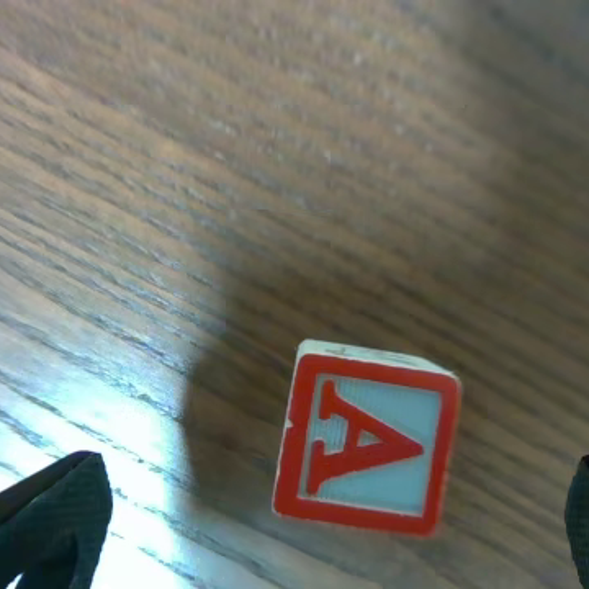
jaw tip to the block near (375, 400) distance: 1.8 cm
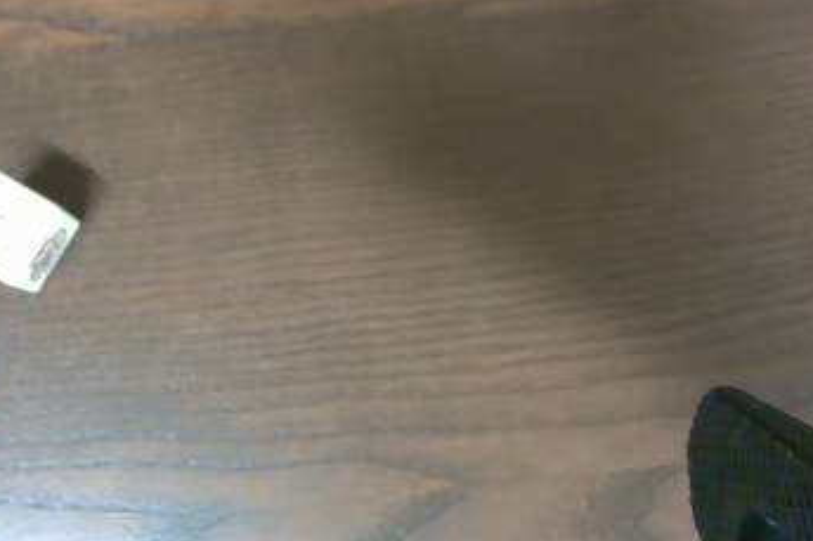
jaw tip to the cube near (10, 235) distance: 19.1 cm
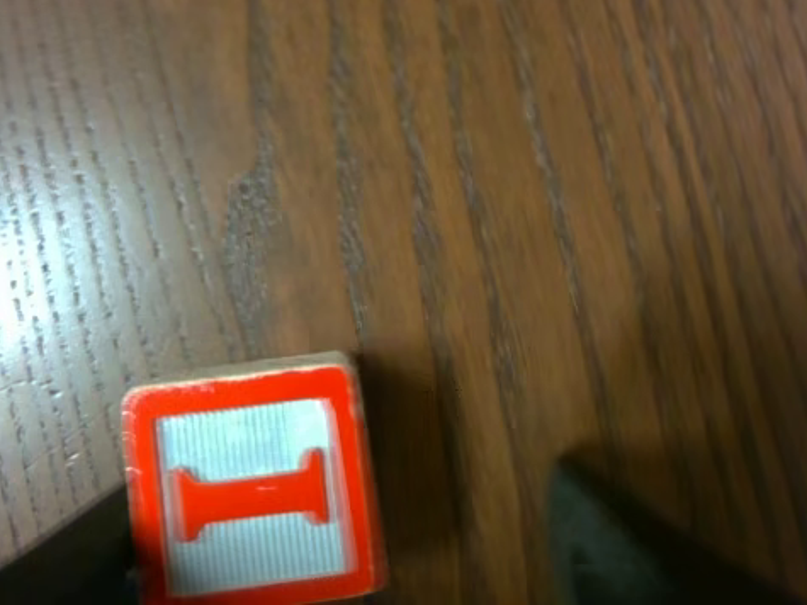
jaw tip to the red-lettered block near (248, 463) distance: 3.3 cm
